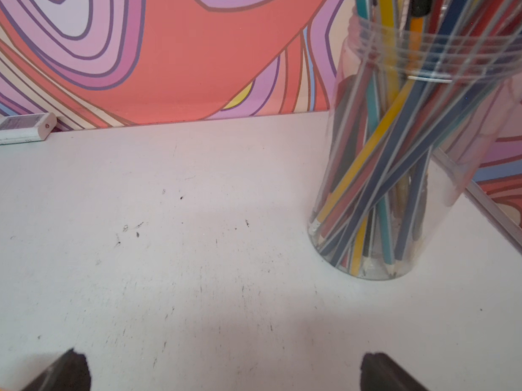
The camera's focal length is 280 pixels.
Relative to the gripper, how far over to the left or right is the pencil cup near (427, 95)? Maybe 3.4 inches right.
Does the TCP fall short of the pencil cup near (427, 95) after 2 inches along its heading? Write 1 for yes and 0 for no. 1
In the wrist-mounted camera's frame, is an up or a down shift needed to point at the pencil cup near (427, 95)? Shift up.
